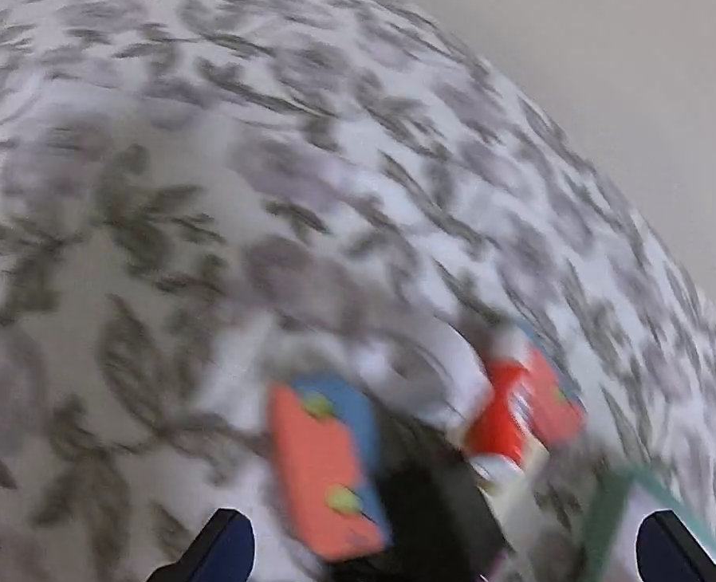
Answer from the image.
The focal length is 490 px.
Operator: What distance separates the point at (435, 509) from the camera? (in m) Use a full sentence.
Robot: Seen from the camera, the point at (435, 509) lies at a depth of 0.158 meters.
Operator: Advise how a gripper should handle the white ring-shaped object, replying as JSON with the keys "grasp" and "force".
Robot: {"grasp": "close the fingers across one side of the ring's band", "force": "gentle"}
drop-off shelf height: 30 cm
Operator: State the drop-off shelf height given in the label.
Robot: 30 cm
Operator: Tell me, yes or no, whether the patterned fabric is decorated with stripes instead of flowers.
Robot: No, it's floral.
Operator: Guess how far the spot at pixel (62, 411) is from the lens. (in m) Use a full sentence.
Robot: The estimated depth of the spot at pixel (62, 411) from the camera is 0.169 meters.
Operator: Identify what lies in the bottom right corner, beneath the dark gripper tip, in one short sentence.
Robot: It is part of a flat, pale object with a green edge.
